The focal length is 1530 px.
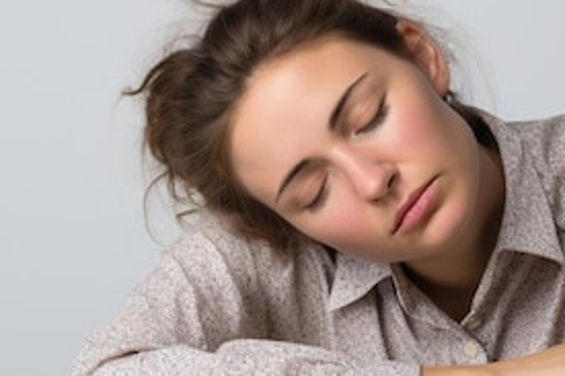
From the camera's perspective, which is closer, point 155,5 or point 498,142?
point 498,142

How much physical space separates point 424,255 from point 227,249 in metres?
0.25

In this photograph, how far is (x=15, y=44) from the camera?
3.33 meters

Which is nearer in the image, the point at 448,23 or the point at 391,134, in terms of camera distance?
the point at 391,134

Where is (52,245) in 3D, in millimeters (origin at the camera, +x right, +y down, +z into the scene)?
(-497, 124, 3303)

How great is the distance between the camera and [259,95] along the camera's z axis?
5.08 ft

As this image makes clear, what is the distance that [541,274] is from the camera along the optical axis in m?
1.65

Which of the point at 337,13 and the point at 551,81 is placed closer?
the point at 337,13

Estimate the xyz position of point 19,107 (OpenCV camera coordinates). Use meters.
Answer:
(-0.57, -0.17, 3.34)

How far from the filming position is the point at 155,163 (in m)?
1.89

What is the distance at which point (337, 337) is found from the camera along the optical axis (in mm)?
1679

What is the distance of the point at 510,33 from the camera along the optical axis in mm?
3109

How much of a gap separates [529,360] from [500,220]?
0.38m

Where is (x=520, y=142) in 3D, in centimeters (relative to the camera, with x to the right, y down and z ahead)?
(26, -5, 168)

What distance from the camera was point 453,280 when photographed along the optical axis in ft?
5.58

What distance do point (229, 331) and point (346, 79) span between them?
30cm

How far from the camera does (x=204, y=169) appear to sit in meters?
1.69

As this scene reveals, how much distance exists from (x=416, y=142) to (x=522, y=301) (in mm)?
280

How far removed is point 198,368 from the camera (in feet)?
4.30

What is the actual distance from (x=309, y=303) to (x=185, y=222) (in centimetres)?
18

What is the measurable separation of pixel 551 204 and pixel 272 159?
330 mm
